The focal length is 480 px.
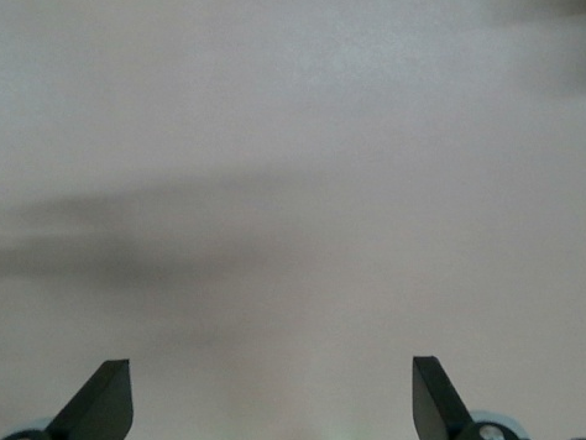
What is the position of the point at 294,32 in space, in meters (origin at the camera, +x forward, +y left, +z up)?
(0.595, -0.002, 0.238)

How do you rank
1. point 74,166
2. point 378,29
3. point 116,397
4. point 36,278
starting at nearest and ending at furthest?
1. point 116,397
2. point 378,29
3. point 74,166
4. point 36,278

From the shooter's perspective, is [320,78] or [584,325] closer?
[320,78]

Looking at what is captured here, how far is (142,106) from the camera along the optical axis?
0.621 metres

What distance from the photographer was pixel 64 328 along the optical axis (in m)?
0.703

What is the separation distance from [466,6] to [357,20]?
0.456 ft

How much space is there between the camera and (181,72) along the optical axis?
609mm

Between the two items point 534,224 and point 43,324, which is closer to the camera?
point 534,224

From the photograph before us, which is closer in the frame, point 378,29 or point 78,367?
point 378,29

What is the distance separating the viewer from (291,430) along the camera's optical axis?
2.437ft

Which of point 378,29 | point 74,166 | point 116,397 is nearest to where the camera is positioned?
point 116,397

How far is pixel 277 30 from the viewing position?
23.39 inches

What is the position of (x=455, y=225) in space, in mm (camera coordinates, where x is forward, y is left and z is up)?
(655, -224, -7)

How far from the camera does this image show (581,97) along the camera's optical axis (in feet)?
1.995

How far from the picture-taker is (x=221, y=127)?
2.057 ft

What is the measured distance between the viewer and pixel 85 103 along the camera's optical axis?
24.45 inches

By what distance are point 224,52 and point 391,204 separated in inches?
11.72

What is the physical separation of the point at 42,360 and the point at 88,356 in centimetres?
6.8

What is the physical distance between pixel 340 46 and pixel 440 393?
0.543 m

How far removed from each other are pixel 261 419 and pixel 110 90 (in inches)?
20.47

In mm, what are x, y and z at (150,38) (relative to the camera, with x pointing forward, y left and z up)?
(599, 182, 231)

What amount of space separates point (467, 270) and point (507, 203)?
0.108 meters

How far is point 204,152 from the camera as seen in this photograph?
2.085 feet
